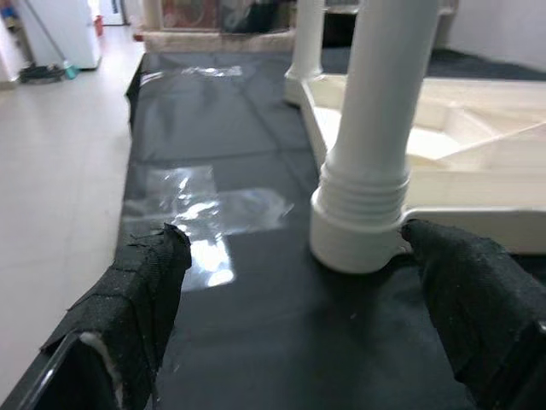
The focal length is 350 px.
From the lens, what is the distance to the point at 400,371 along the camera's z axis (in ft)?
0.499

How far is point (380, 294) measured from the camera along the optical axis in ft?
0.620

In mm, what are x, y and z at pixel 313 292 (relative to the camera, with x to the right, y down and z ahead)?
(19, 48, 189)

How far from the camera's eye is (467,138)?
1.191 ft

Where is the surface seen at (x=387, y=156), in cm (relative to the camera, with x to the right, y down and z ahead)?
(5.4, -2.3, 17.0)

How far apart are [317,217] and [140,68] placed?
68.1 cm

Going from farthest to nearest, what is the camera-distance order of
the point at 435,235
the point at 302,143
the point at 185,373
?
the point at 302,143, the point at 185,373, the point at 435,235

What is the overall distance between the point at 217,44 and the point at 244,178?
934 millimetres

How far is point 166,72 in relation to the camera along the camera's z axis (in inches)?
23.22

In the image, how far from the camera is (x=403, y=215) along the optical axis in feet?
0.633

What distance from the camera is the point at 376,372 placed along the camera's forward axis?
151 millimetres

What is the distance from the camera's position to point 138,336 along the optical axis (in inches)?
2.70

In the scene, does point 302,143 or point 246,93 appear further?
point 246,93

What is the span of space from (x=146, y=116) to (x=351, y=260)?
12.77 inches

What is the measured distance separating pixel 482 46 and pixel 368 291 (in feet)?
3.055

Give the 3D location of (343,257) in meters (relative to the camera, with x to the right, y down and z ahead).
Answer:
(0.037, 0.030, 0.196)

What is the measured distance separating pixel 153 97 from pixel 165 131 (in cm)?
12.9

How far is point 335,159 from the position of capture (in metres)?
0.188

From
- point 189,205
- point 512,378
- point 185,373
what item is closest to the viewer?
point 512,378

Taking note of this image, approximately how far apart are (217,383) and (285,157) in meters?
0.224

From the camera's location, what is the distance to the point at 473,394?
0.071m

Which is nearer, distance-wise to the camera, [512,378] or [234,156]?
[512,378]
